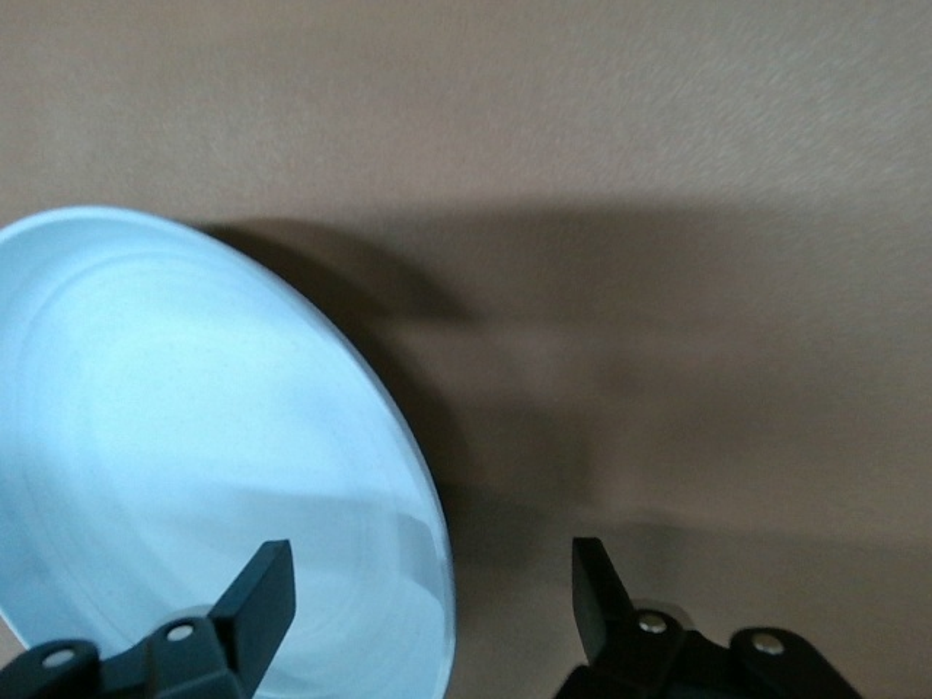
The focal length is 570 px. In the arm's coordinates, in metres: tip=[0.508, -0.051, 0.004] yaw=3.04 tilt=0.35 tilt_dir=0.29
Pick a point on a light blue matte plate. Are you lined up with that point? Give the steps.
Light blue matte plate: pixel (192, 418)
Where the gripper would land: (435, 552)
Gap right in the image ≈ -0.089 m
Gap up in the image ≈ 0.031 m
Image right, in the arm's axes = (cos(yaw), sin(yaw)) = (cos(3.04), sin(3.04)) = (-0.995, 0.101)
Image up, in the arm's axes = (-sin(yaw), cos(yaw)) = (-0.101, -0.995)
Move = gap right × image right + gap up × image up = -0.089 × (-0.995, 0.101) + 0.031 × (-0.101, -0.995) = (0.085, -0.040) m
New position = tip + move = (0.508, -0.051) + (0.085, -0.040) = (0.593, -0.091) m
Distance to move = √(0.085² + (-0.040)²) = 0.094 m
Lined up (within 0.02 m)? 0.094 ≥ 0.02, so no
